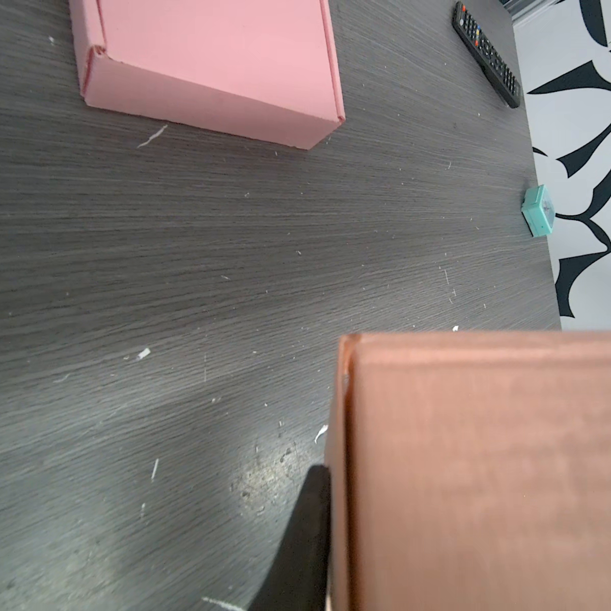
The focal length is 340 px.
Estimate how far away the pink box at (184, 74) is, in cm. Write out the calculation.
Actual span ≈ 15.7 cm
Endpoints: (78, 74), (338, 74)
Span in pixels = 338 - 78 = 260 px
Distance from the camera = focal length · actual span / span in pixels = 340 · 15.7 / 260 = 20.5 cm
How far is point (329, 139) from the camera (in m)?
0.294
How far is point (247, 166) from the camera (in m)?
0.238
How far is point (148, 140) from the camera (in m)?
0.196
